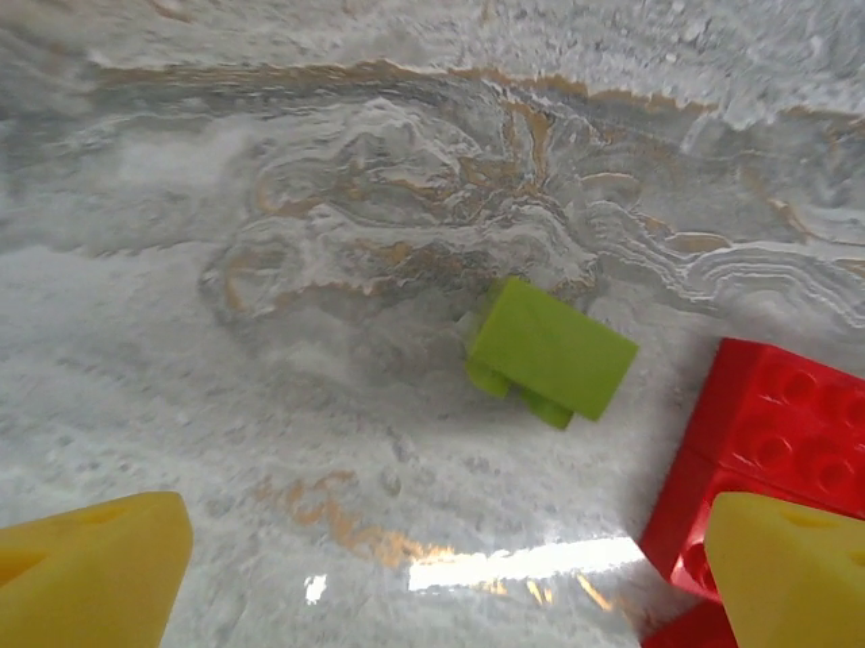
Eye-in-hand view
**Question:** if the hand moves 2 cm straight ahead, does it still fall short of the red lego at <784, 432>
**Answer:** yes

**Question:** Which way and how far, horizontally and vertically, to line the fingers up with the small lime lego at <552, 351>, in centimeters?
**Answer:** right: 2.2, up: 1.8

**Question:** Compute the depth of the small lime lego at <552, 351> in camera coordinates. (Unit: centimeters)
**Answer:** 11.2

